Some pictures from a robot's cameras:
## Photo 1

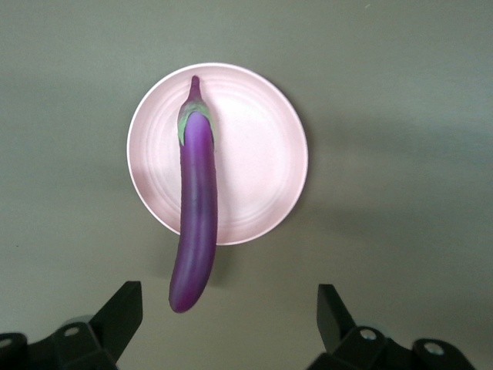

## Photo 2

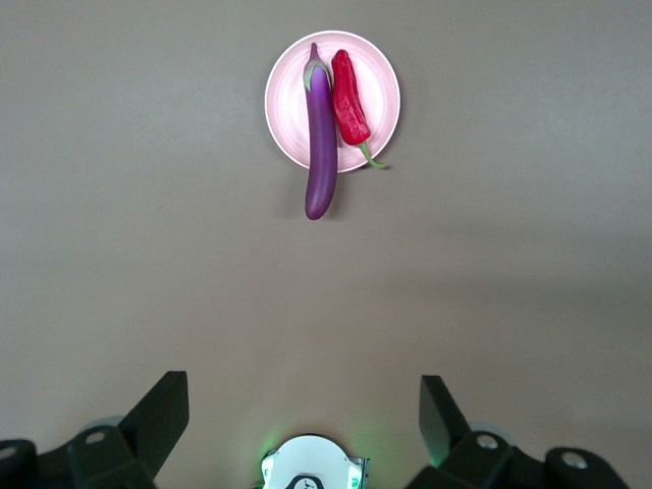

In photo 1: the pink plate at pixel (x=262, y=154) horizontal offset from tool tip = Right by 25 millimetres
